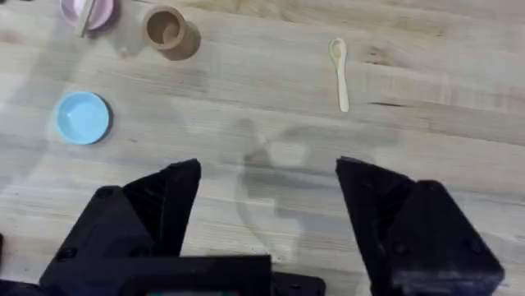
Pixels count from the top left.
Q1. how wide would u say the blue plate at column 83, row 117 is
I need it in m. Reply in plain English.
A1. The width of the blue plate at column 83, row 117 is 0.084m.

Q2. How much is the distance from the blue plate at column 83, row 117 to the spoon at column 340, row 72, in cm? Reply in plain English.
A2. Measured in 3D, the distance from the blue plate at column 83, row 117 to the spoon at column 340, row 72 is 39.4cm.

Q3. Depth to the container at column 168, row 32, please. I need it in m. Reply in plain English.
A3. Looking through the camera, the container at column 168, row 32 is about 0.435m away.

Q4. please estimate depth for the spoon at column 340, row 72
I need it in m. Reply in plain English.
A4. The camera is separated from the spoon at column 340, row 72 by 0.456m.

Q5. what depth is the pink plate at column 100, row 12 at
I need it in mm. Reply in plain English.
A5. The pink plate at column 100, row 12 is at a depth of 445mm.

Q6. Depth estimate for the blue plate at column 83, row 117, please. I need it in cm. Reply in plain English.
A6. The distance between the lens and the blue plate at column 83, row 117 is 45.0cm.

